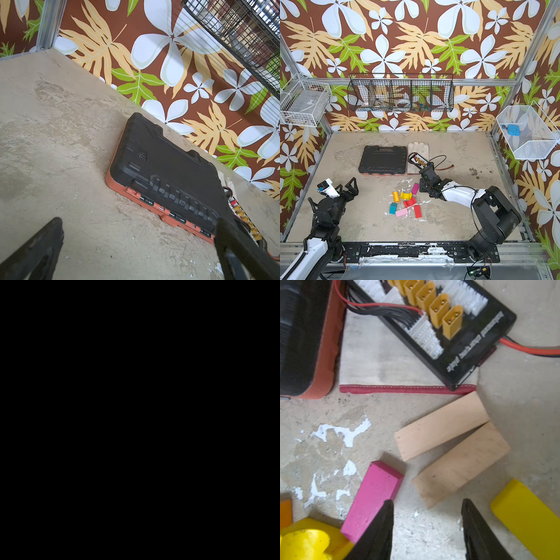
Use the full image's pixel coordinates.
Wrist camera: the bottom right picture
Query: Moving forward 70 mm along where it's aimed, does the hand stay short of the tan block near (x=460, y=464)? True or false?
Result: false
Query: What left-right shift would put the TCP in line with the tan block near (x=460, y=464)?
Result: Approximately 2.7 cm to the right.
